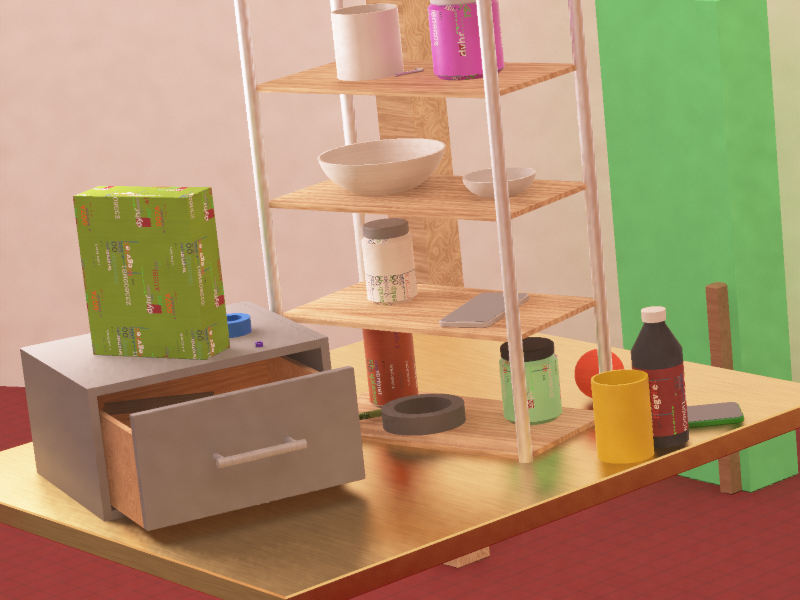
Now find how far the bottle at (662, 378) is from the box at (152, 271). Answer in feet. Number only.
2.1

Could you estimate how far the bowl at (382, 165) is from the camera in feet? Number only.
11.3

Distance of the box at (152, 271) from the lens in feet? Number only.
11.0

